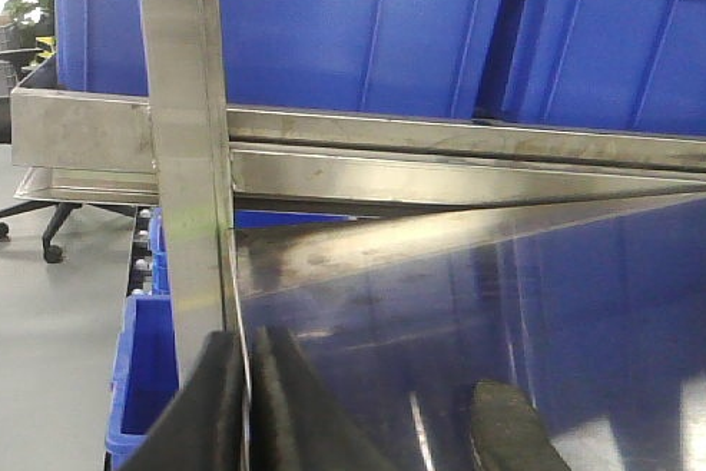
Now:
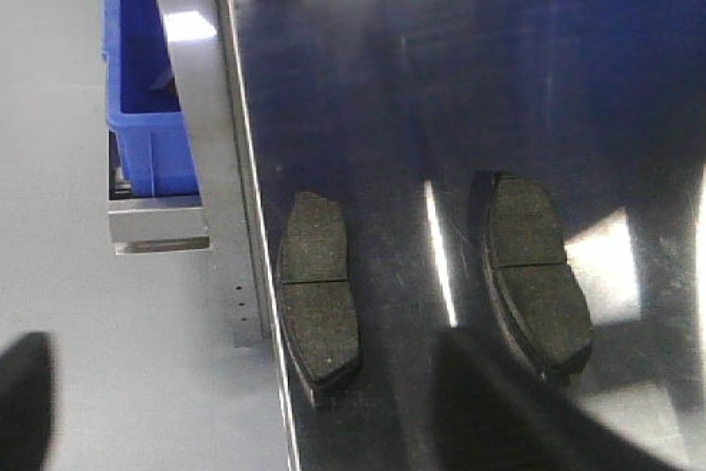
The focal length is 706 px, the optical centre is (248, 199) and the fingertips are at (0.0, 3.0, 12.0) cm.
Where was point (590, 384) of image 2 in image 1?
out of view
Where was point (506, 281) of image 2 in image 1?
[491, 457]
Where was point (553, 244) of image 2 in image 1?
[533, 428]
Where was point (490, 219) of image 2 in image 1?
[472, 415]
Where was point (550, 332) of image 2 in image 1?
out of view
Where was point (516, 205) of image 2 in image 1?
[493, 400]
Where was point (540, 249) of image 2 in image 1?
[521, 432]
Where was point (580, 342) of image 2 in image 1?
out of view
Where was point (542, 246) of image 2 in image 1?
[522, 430]
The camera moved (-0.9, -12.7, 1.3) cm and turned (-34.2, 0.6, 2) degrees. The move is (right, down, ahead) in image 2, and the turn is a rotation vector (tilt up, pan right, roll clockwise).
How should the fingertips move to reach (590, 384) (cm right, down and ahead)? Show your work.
In image 1: out of view, so can't triangulate
Depth ~ 30.3 cm
Right of the camera ~ 14.5 cm
Down from the camera ~ 7.9 cm
From the fingertips = (right, down, depth) - fingertips = (14.5, 7.9, 30.3) - (0.0, 3.0, 12.0) = (14.5, 4.9, 18.3) cm
If I closed now, would that point be between the fingertips? no
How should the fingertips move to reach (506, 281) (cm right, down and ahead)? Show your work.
In image 1: (491, 457)
Lens distortion: small
With the camera's turn undone = (491, 457) rotated by (34.2, -0.6, -2) degrees = (477, 13)
Disparity in y = 13 - 281 = -268 px
Pixels from centre = 13 - 199 = -186 px
Depth = (focal length * move down - pixels from centre * move ahead) / disparity = (706 * (-12.7) - (-186) * 1.3) / (-268) = (-8966.2 - (-241.8)) / (-268) = -8724.4 / (-268) = 32.6 cm
Right of the camera = (x - centre x) * depth / focal length = (506 - 248) * 32.6 / 706 = 11.9 cm
Down from the camera = (y - centre y) * depth / focal length = (281 - 199) * 32.6 / 706 = 3.8 cm
From the fingertips = (right, down, depth) - fingertips = (11.9, 3.8, 32.6) - (0.0, 3.0, 12.0) = (11.9, 0.8, 20.6) cm
If I closed now, would that point be between the fingertips? no
